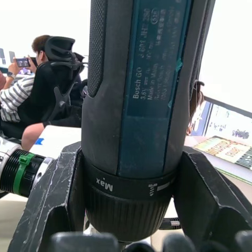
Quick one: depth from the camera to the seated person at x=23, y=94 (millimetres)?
Depth: 1279 millimetres.
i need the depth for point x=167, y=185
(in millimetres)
Close to 76 millimetres.
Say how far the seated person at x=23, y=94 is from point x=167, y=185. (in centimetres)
Roughly 139.6 centimetres.
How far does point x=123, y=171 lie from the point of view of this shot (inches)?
Point x=123, y=171 sits about 2.6 inches away.
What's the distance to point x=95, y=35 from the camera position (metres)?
0.060 metres or so.
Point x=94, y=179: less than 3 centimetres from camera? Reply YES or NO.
NO
